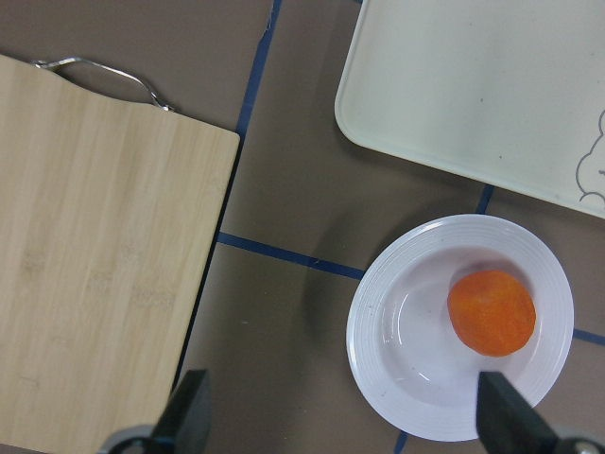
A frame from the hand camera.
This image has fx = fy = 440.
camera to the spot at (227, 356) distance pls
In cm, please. Depth: 42.3 cm.
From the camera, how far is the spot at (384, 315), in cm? Roughly 41.2 cm.
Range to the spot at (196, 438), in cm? Depth: 13.1 cm.
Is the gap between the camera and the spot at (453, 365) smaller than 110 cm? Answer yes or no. yes
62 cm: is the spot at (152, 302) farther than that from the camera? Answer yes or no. no
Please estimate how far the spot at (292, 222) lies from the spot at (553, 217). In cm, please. Around 26.2 cm, point to point.
